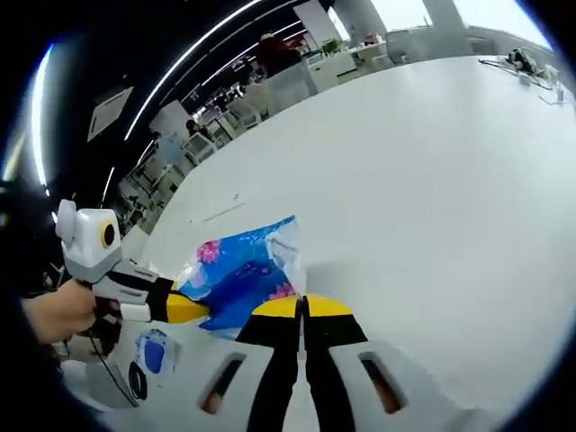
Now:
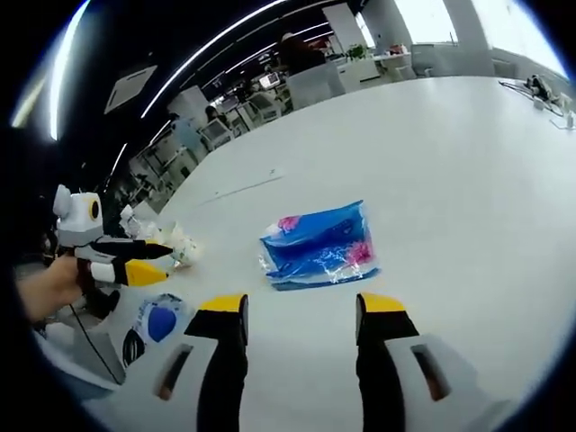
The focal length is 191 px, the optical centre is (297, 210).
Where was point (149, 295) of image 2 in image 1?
[144, 329]
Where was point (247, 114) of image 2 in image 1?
[228, 123]
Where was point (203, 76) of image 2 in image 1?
[181, 90]
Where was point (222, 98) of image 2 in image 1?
[204, 109]
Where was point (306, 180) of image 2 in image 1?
[268, 205]
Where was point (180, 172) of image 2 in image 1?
[169, 189]
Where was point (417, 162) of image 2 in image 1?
[388, 172]
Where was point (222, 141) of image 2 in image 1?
[206, 155]
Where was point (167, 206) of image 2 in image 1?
[154, 233]
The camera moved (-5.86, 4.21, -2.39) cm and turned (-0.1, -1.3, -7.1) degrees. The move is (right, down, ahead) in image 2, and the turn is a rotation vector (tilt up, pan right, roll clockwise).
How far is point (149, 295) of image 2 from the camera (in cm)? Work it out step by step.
Same point in image 1: (144, 329)
Lens distortion: too large to triangulate
Depth ≈ 32.9 cm
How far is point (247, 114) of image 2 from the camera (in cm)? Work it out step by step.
Same point in image 1: (228, 123)
Lens distortion: too large to triangulate
Depth ≈ 360.2 cm
